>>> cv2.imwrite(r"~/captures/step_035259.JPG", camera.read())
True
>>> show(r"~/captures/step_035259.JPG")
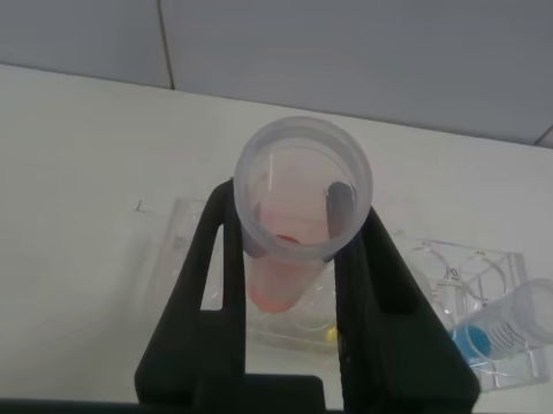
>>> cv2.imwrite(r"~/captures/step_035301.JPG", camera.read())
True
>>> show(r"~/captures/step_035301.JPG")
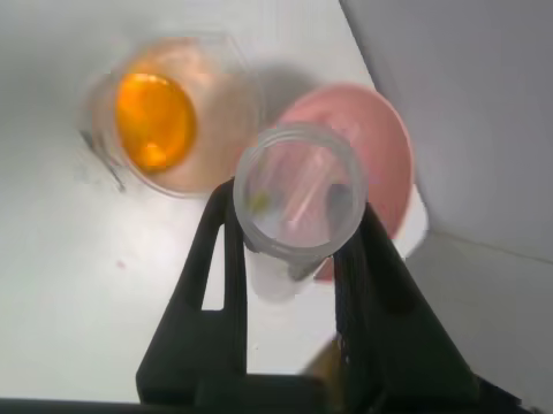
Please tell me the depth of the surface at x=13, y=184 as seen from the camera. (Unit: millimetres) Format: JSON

{"answer_mm": 231}

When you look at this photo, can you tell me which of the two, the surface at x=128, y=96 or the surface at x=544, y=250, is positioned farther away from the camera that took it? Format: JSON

{"answer": "surface at x=544, y=250"}

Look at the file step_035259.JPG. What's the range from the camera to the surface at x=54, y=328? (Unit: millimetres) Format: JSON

{"answer_mm": 269}

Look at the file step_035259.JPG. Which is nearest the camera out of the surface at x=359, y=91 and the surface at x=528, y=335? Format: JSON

{"answer": "surface at x=528, y=335"}

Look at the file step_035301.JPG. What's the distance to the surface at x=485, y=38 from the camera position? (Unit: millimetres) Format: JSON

{"answer_mm": 273}

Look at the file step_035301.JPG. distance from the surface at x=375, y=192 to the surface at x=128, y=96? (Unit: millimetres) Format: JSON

{"answer_mm": 214}

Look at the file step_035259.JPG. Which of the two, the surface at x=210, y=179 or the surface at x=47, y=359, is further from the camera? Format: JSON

{"answer": "surface at x=210, y=179"}

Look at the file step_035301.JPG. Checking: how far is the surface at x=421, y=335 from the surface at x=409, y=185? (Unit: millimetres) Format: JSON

{"answer_mm": 256}

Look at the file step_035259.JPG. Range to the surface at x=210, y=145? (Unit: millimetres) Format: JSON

{"answer_mm": 374}

